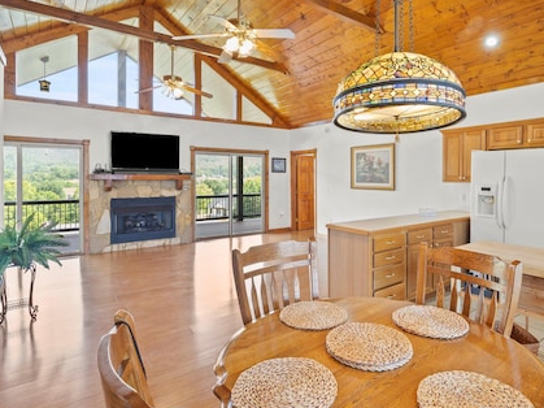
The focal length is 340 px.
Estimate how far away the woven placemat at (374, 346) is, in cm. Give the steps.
Edge pixels: (325, 338), (413, 353)
Real size ≈ 32.6 cm
Apparent size = sqrt((413 - 325)^2 + (353 - 338)^2) = 89 px
Distance from the camera = focal length * real size / apparent size = 340 * 32.6 / 89 = 124.5 cm
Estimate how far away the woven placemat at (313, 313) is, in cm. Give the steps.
Edge pixels: (278, 315), (348, 315)
Real size ≈ 31.7 cm
Apparent size = 348 - 278 = 70 px
Distance from the camera = focal length * real size / apparent size = 340 * 31.7 / 70 = 154.0 cm
